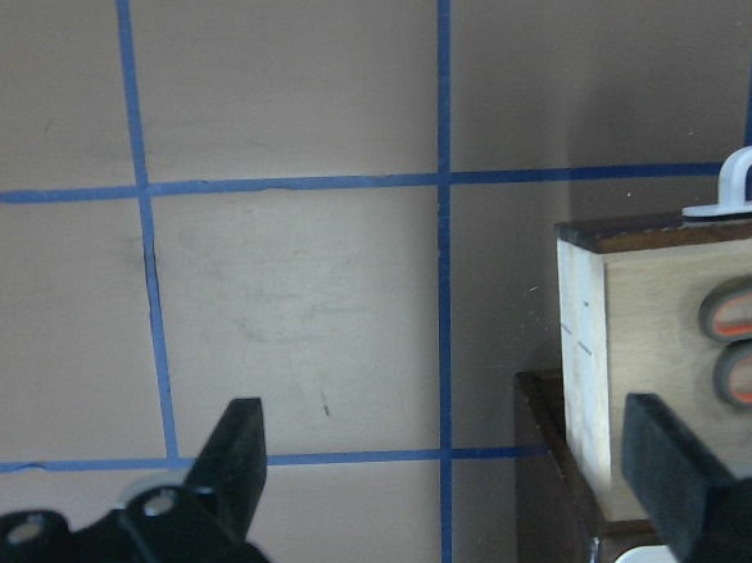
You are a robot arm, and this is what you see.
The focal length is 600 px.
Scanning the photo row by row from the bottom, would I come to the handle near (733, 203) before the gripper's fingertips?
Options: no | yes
no
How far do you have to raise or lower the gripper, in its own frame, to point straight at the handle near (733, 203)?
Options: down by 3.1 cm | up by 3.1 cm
up by 3.1 cm
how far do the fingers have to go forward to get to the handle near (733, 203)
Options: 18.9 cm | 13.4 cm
18.9 cm
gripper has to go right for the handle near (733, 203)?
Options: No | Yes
Yes
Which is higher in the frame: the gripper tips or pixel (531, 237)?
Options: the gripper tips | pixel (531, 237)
pixel (531, 237)
